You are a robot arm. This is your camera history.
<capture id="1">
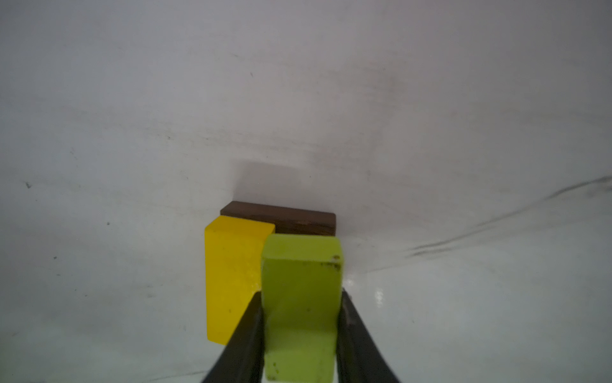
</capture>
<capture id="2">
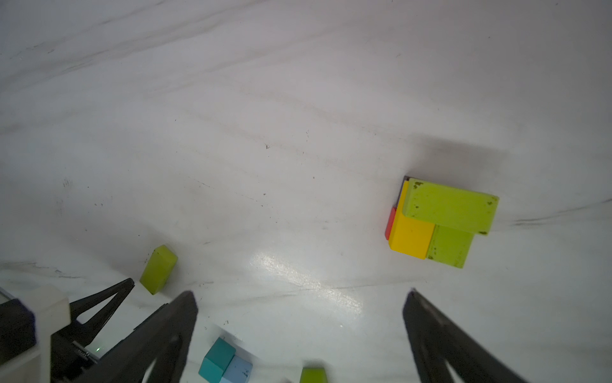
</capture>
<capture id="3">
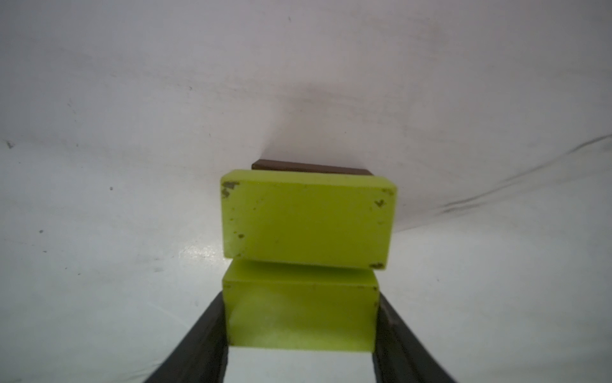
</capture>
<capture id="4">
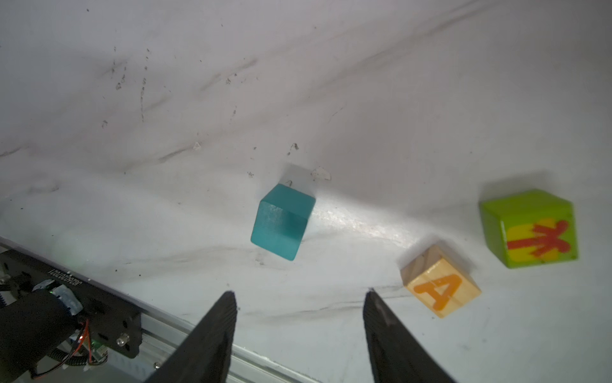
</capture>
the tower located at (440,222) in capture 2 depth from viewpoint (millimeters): 171
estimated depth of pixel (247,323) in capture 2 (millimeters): 283
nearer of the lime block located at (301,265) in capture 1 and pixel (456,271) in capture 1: lime block located at (301,265) in capture 1
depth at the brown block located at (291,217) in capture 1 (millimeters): 108
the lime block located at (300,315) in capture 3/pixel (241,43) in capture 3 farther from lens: pixel (241,43) in capture 3
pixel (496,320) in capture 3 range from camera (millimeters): 129
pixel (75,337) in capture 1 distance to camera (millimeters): 177
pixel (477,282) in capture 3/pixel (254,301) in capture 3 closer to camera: pixel (254,301) in capture 3
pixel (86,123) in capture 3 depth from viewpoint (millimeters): 119
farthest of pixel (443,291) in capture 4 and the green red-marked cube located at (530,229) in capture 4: pixel (443,291) in capture 4
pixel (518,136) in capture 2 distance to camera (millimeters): 188
